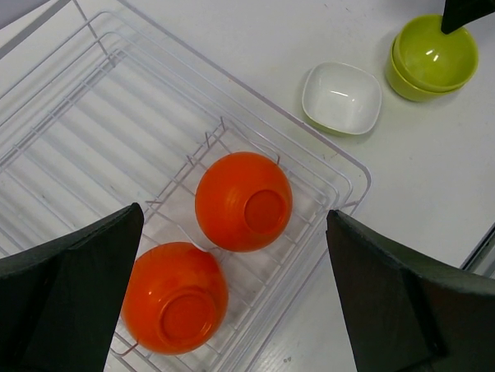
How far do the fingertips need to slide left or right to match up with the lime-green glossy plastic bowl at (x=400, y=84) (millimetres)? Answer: Right 218 millimetres.
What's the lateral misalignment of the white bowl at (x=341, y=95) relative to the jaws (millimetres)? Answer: Right 140 millimetres.
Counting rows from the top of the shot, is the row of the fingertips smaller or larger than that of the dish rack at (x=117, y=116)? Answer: Larger.
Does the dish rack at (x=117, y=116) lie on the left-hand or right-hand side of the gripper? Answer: Left.
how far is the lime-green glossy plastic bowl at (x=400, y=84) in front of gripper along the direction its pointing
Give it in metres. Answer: 0.308 metres.
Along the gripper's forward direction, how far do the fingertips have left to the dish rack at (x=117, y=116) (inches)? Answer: 10.5 inches.
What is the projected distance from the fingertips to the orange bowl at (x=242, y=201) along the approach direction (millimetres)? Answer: 98 millimetres.
